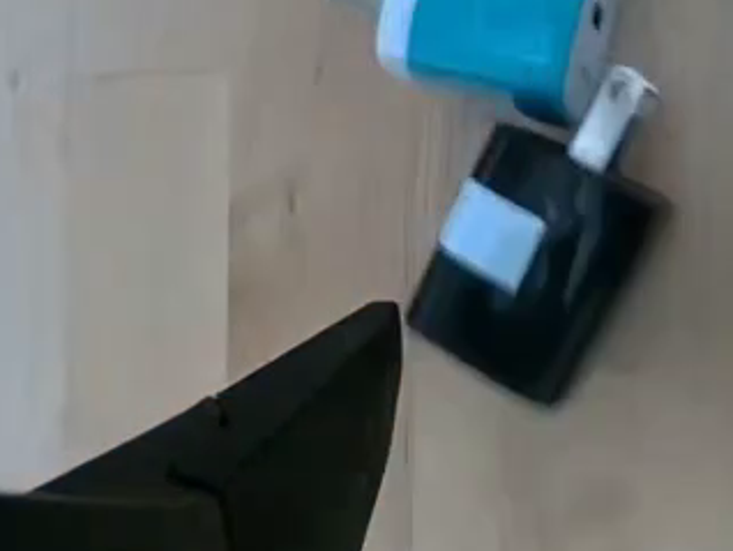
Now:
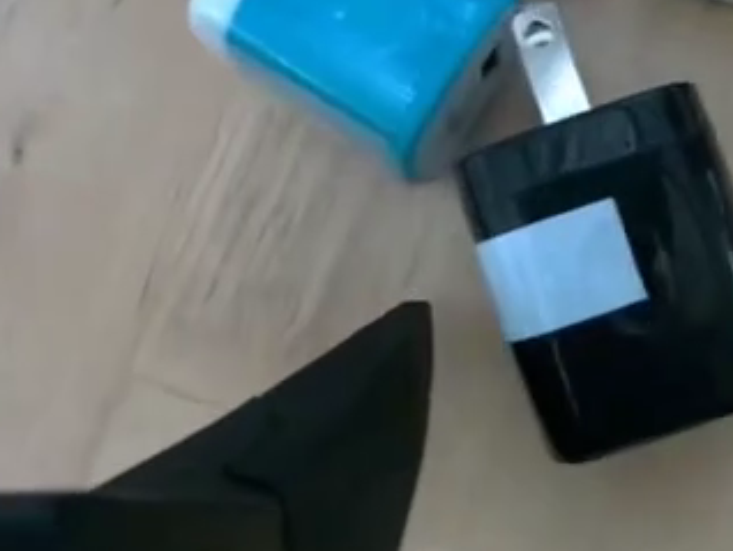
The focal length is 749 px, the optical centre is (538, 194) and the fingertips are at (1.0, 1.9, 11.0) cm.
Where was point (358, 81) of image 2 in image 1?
[506, 63]
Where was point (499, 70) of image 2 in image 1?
[606, 21]
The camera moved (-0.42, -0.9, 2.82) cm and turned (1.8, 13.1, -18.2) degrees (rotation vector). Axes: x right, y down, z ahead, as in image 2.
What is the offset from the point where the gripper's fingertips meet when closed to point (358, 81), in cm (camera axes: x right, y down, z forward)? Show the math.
In image 1: (506, 63)
Lens distortion: small
Corrected for the turn = (506, 63) rotated by (-1.8, -13.1, 18.2) degrees = (374, 52)
Disparity in y = 52 - 81 = -29 px
Pixels from centre = 52 - 194 = -142 px
Depth = (focal length · move down - pixels from centre · move ahead) / disparity = (749 · (-0.9) - (-142) · 2.82) / (-29) = (-674.1 - (-400.44)) / (-29) = -273.66 / (-29) = 9.4 cm
Right of the camera = (x - centre x) · depth / focal length = (358 - 538) · 9.4 / 749 = -2.3 cm
Down from the camera = (y - centre y) · depth / focal length = (81 - 194) · 9.4 / 749 = -1.4 cm
Offset = (right, down, depth) - fingertips = (-2.3, -1.4, 9.4) - (1.0, 1.9, 11.0) = (-3.3, -3.3, -1.6) cm
Is that point where the fingertips would close? no
